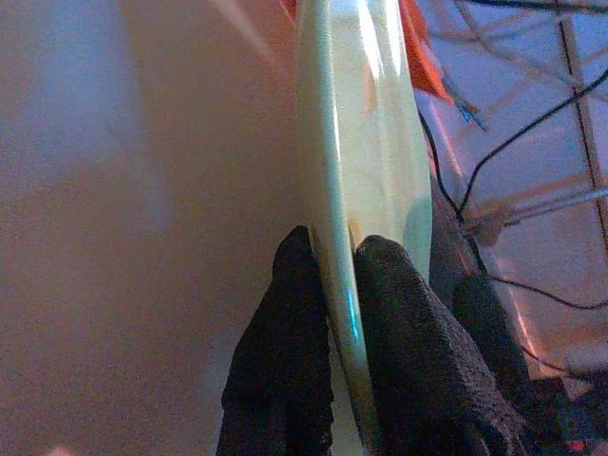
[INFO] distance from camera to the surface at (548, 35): 44.8 cm.
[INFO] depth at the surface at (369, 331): 6.8 cm.
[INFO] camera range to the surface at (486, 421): 5.3 cm.
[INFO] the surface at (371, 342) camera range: 6.6 cm.
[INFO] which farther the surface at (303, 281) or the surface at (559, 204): The surface at (559, 204).
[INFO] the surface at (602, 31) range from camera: 42.3 cm.
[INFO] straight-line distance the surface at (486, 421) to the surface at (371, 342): 2.0 cm.
